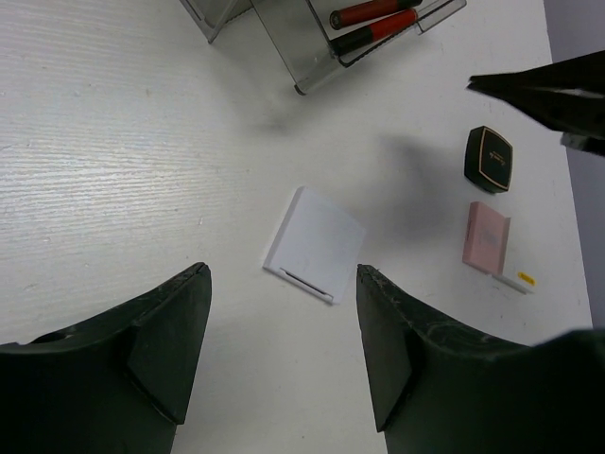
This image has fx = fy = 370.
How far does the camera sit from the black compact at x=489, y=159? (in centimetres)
approximately 43.0cm
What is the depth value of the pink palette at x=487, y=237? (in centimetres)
approximately 43.1cm
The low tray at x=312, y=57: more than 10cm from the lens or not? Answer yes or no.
yes
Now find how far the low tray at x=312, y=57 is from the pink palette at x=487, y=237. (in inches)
approximately 12.4in
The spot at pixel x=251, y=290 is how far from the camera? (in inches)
approximately 11.4in
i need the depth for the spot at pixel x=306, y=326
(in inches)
approximately 12.2in
